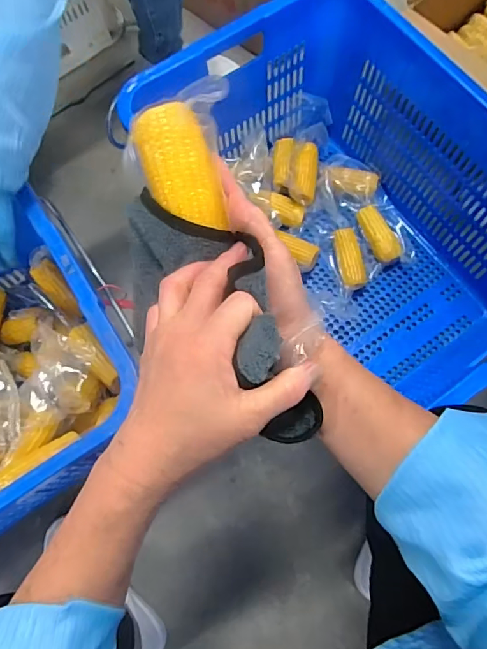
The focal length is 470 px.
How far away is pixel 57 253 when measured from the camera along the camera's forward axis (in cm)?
58.7

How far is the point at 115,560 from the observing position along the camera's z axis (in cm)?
26.5

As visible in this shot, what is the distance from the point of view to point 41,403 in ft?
2.229

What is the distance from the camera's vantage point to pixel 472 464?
28.9cm

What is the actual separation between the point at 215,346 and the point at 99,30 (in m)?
1.032

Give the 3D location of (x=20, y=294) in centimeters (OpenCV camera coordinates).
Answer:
(-40.6, -5.4, 86.1)

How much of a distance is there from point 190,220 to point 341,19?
0.585 m

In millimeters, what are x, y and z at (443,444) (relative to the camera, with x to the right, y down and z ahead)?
(127, 76, 300)

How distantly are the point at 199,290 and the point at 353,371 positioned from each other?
119 millimetres

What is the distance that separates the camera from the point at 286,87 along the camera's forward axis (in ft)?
2.781

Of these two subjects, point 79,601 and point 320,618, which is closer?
point 79,601

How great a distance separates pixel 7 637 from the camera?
25.2cm

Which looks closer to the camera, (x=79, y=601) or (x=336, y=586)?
(x=79, y=601)

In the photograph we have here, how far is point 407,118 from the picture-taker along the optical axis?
767mm

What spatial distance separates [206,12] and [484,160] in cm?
70.1

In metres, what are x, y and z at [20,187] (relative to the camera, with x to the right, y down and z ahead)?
(-0.280, -0.172, 0.591)

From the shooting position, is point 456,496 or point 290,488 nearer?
point 456,496

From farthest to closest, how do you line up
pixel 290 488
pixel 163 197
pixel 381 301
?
pixel 381 301, pixel 290 488, pixel 163 197

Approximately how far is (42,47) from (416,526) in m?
0.596

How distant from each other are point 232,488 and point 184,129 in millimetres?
614

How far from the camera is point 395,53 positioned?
713 mm

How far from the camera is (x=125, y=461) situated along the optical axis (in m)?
0.277

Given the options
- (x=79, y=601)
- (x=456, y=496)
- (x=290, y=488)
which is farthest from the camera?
(x=290, y=488)
